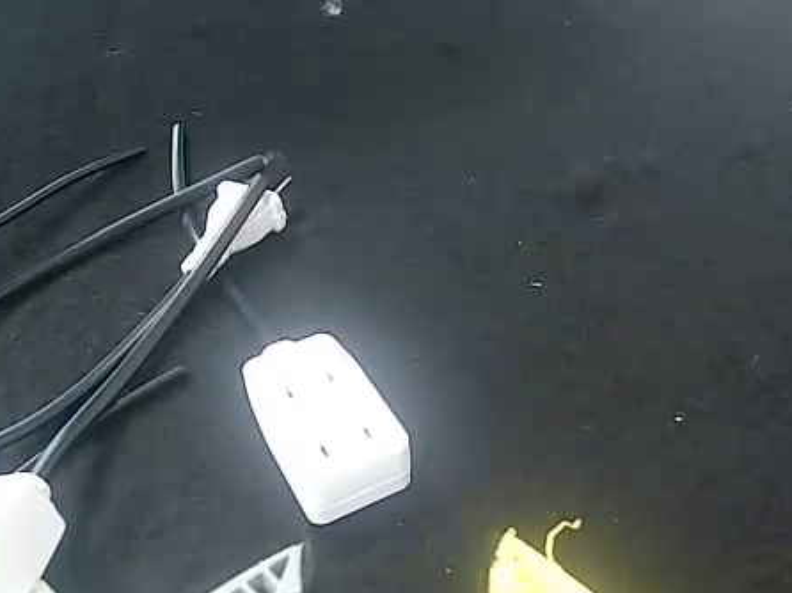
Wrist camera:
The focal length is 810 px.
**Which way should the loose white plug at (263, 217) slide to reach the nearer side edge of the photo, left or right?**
Left.

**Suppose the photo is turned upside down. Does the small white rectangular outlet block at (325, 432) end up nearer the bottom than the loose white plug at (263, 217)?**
No.

